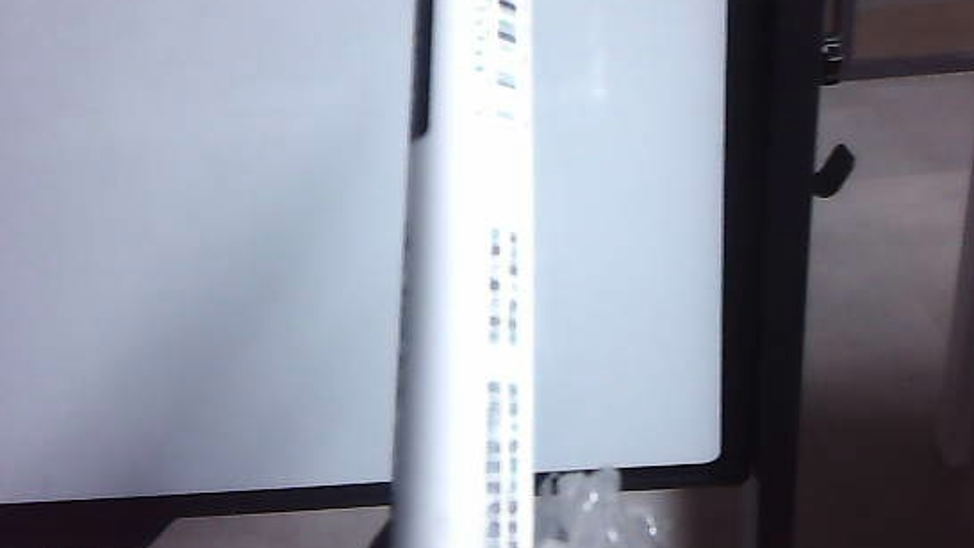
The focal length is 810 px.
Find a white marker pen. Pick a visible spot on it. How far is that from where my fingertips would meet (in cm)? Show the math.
Where the fingertips would meet: at (476, 531), depth ~ 9.6 cm
White marker pen: at (464, 413), depth ~ 7.8 cm
Ahead = object depth - fingertip depth = 7.8 - 9.6 = -1.8 cm
Right of the fingertips ~ 0.0 cm
Down from the fingertips ~ -1.8 cm
Distance = sqrt(ahead**2 + right**2 + down**2) = sqrt((-1.8)**2 + 0.0**2 + (-1.8)**2) = 2.5 cm
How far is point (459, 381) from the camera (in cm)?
7.9
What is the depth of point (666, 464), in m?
0.451
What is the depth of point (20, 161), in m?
0.380
